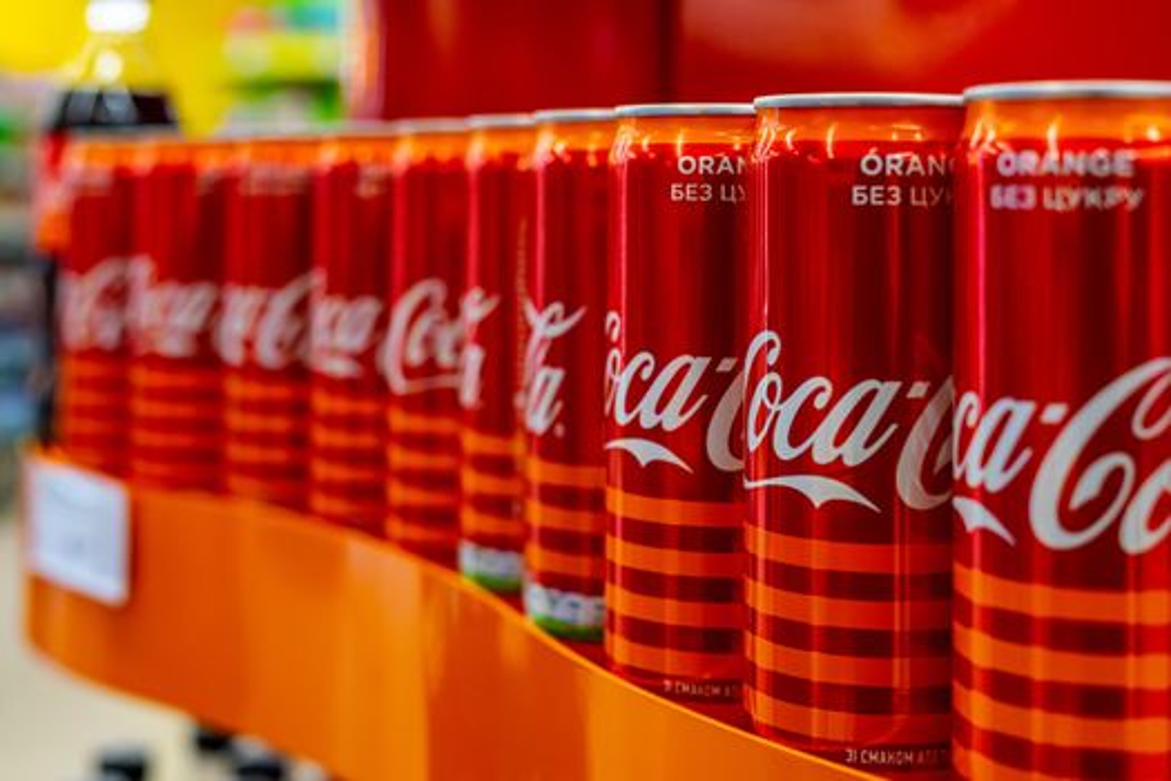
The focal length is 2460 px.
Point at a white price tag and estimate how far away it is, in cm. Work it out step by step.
Pixel: (79, 532)
Edge pixels: (45, 463), (112, 605)
Apparent size = √((112 - 45)² + (605 - 463)²) = 157 px
Actual size ≈ 5.7 cm
Distance = focal length · actual size / apparent size = 2460 · 5.7 / 157 = 89.3 cm
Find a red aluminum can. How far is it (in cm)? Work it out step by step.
Pixel: (676, 400)
Edge pixels: (676, 105), (676, 699)
Apparent size = 699 - 105 = 594 px
Actual size ≈ 13.5 cm
Distance = focal length · actual size / apparent size = 2460 · 13.5 / 594 = 55.9 cm
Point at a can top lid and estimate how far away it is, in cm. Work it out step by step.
Pixel: (857, 99)
Edge pixels: (752, 103), (962, 99)
Apparent size = √((962 - 752)² + (103 - 99)²) = 210 px
Actual size ≈ 4.3 cm
Distance = focal length · actual size / apparent size = 2460 · 4.3 / 210 = 50.4 cm
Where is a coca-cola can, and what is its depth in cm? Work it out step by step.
Pixel: (853, 429)
Edge pixels: (853, 94), (853, 764)
Apparent size = 764 - 94 = 670 px
Actual size ≈ 13.9 cm
Distance = focal length · actual size / apparent size = 2460 · 13.9 / 670 = 51.0 cm
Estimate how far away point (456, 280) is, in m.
0.699
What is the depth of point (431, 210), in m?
0.689
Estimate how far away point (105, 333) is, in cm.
86.9
